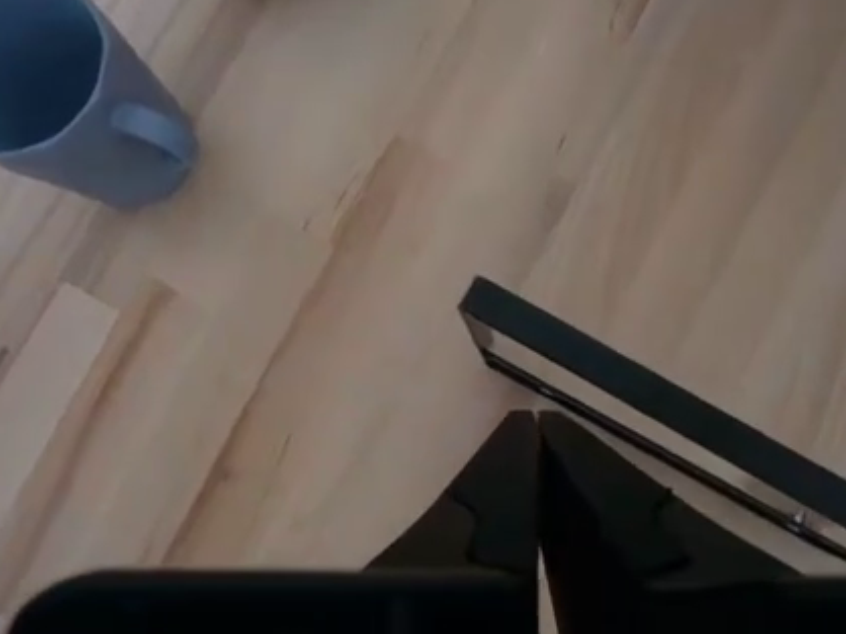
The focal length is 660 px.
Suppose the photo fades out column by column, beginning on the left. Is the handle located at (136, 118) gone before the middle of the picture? Yes.
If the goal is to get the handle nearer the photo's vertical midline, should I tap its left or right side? Left.
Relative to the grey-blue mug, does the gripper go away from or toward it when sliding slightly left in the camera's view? Toward.
